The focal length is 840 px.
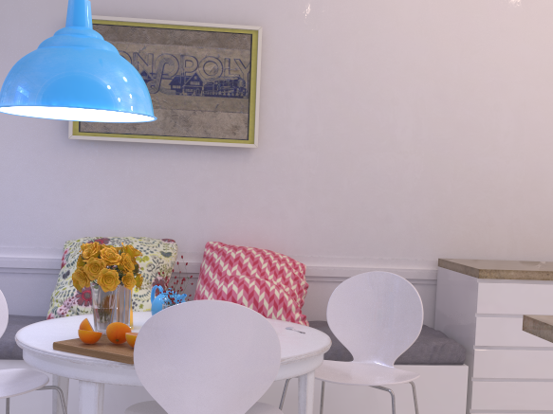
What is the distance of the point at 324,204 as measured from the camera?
457 cm

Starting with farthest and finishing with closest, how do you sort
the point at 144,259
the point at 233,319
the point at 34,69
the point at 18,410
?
the point at 144,259, the point at 18,410, the point at 34,69, the point at 233,319

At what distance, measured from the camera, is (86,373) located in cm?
260

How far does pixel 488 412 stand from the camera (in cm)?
399

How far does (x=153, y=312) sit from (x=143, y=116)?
75cm

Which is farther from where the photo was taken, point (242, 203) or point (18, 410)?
point (242, 203)

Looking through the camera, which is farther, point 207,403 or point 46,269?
point 46,269

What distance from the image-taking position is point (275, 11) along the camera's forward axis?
14.8 ft

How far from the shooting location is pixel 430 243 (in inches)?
183

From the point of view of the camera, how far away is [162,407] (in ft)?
8.13

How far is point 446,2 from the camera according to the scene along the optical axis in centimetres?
462

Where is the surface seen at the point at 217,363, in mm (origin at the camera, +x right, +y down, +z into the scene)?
(-172, 457, 2436)

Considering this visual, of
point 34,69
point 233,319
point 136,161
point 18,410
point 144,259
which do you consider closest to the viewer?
point 233,319

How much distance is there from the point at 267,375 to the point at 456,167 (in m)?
2.47

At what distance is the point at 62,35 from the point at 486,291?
2228mm

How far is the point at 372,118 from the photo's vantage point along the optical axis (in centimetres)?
459

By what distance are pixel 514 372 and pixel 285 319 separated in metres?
1.13

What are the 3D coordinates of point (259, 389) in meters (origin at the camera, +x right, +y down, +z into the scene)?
(-0.05, 0.55, 2.51)

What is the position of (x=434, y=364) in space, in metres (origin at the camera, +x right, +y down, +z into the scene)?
(0.75, 0.74, 3.91)

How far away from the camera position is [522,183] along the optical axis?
468cm

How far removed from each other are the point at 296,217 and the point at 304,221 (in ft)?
0.17

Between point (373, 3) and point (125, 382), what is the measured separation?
109 inches

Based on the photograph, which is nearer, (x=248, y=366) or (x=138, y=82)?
(x=248, y=366)
